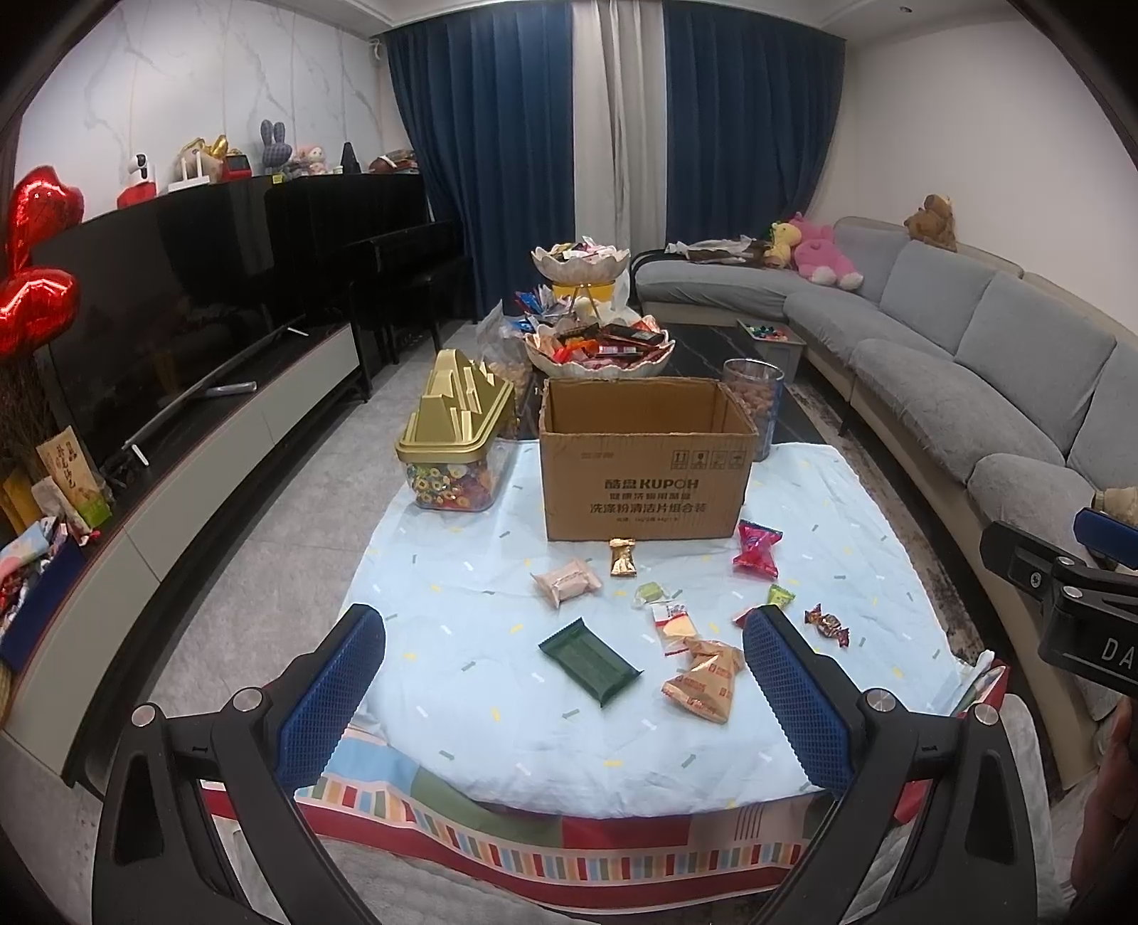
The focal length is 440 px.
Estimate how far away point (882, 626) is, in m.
0.386
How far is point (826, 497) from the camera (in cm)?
57.3
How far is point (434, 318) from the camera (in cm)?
212.5
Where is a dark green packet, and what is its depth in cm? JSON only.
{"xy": [589, 660], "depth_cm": 39.4}
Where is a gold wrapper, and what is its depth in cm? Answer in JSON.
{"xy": [623, 557], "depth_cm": 49.9}
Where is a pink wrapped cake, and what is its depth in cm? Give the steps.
Location: (567, 580)
Edges: (543, 593), (593, 570)
Size in pixels = sqrt((593 - 543)**2 + (593 - 570)**2) = 55 px
True size ~ 6.1 cm
Depth = focal length * true size / size in pixels = 440 * 6.1 / 55 = 48.8 cm
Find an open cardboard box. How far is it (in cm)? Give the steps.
Location: (644, 463)
Edges: (540, 461), (752, 456)
Size in pixels = sqrt((752 - 540)**2 + (461 - 456)**2) = 212 px
True size ~ 23.0 cm
Depth = focal length * true size / size in pixels = 440 * 23.0 / 212 = 47.7 cm
